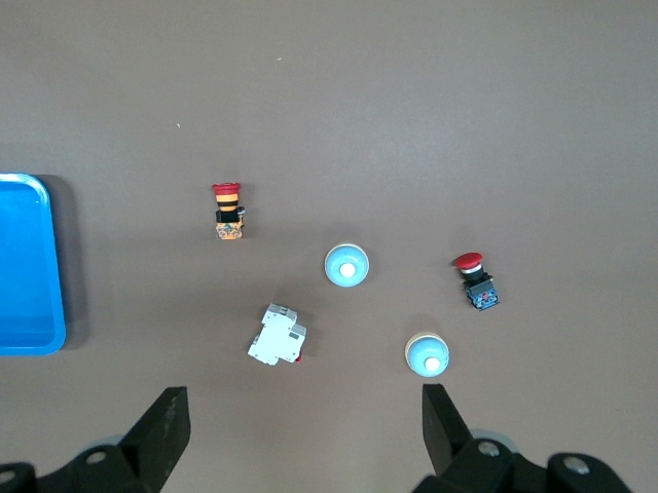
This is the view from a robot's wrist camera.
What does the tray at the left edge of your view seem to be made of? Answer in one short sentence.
It seems to be made of plastic.
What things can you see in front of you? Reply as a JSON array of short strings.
["blue tray", "red push button with an orange and black body", "red push button with a blue and black body", "two round blue objects with white knobs", "white blocky device", "gray surface", "black gripper fingers"]
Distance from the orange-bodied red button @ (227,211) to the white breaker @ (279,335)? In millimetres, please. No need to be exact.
The orange-bodied red button @ (227,211) lies at a distance from the white breaker @ (279,335) of about 189mm.
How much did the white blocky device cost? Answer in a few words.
Can't tell from the photo.
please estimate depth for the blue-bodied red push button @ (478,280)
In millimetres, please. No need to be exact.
Looking through the camera, the blue-bodied red push button @ (478,280) is about 561mm away.
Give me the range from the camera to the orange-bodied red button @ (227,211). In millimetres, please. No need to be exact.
Seen from the camera, the orange-bodied red button @ (227,211) lies at a depth of 544mm.
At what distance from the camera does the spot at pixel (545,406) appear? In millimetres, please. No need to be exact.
The spot at pixel (545,406) lies at roughly 619mm from the camera.
